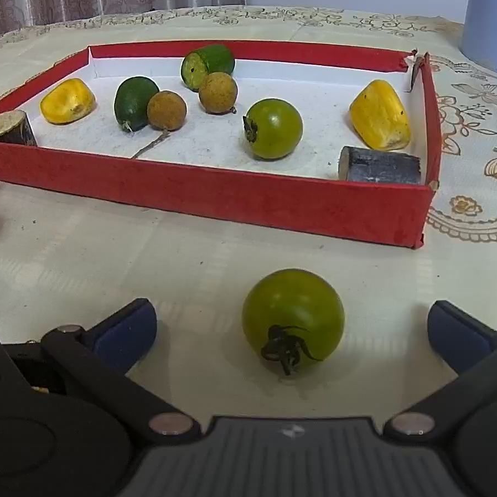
Seen from behind a backlit sign showing this photo, does the green tomato near (293,314) appear to the left or right of the dark green fruit near (133,94)?
left
To stop the green tomato near (293,314) from being pushed sideways into the dark green fruit near (133,94), which side of the green tomato near (293,314) should a stopper go on, right or left, as the camera sees it?
left
